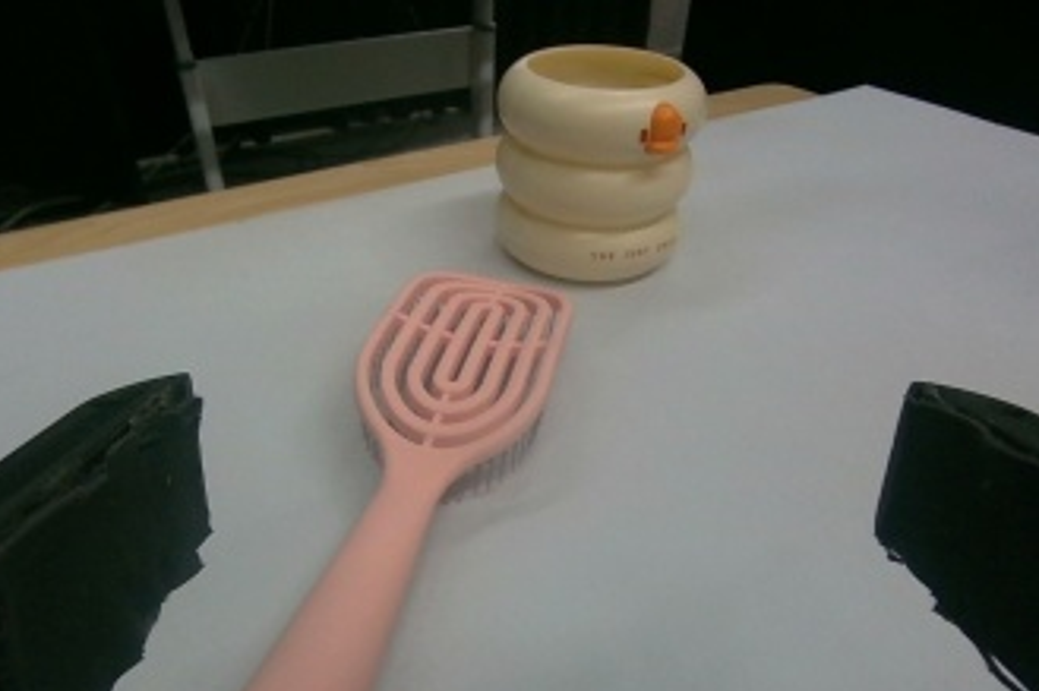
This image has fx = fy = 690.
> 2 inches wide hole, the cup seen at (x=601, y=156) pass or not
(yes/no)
no
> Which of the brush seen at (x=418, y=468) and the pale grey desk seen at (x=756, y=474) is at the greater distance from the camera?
the pale grey desk
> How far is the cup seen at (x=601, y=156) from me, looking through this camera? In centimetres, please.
approximately 31.6 centimetres
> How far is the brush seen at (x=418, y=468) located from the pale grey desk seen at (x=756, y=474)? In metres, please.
approximately 0.131 metres
